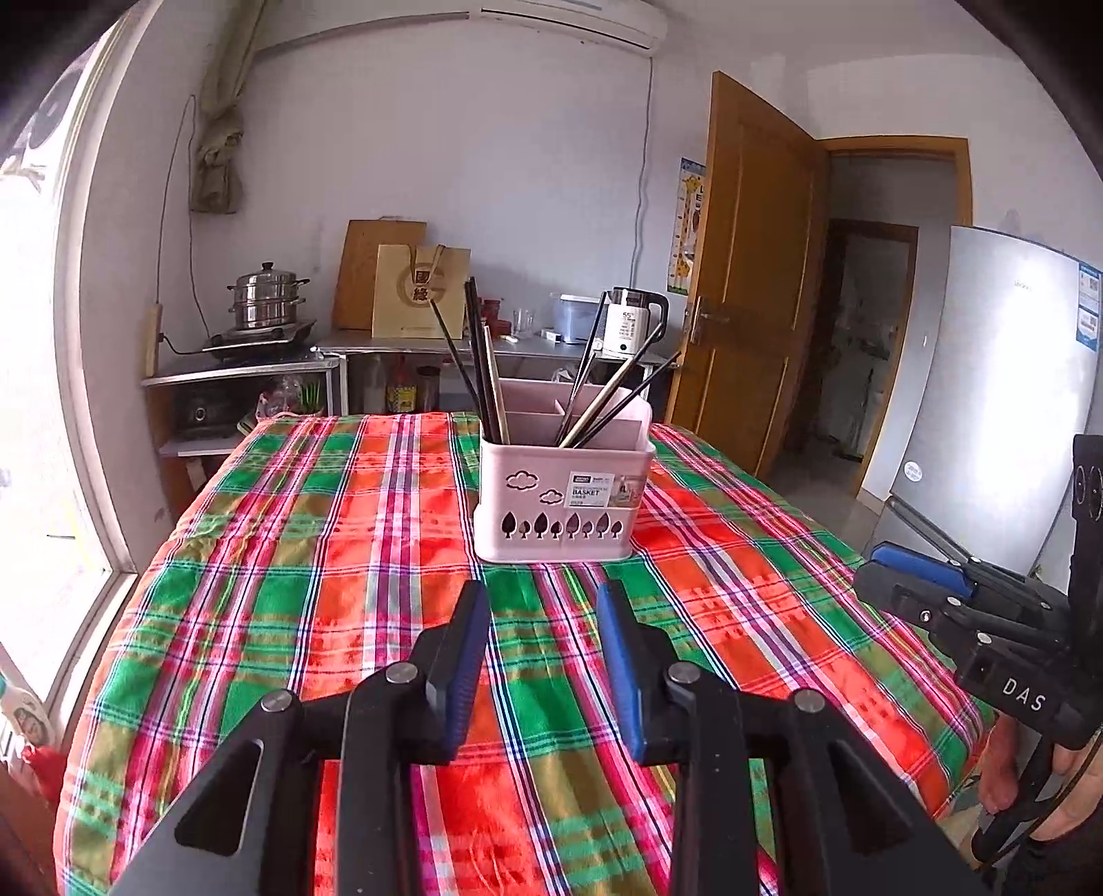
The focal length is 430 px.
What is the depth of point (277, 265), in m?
1.236
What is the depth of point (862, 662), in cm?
27.1
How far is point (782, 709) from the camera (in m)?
0.068
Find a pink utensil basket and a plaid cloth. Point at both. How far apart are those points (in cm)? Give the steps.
Pink utensil basket: pixel (549, 505), depth ≈ 35.4 cm
Plaid cloth: pixel (308, 567), depth ≈ 31.4 cm
Offset across the image ≈ 21.1 cm
Depth offset = 35.4 − 31.4 = 4.0 cm
Total distance = √(offset across the image² + depth offset²) = √(21.1² + 4.0²) = 21.5 cm
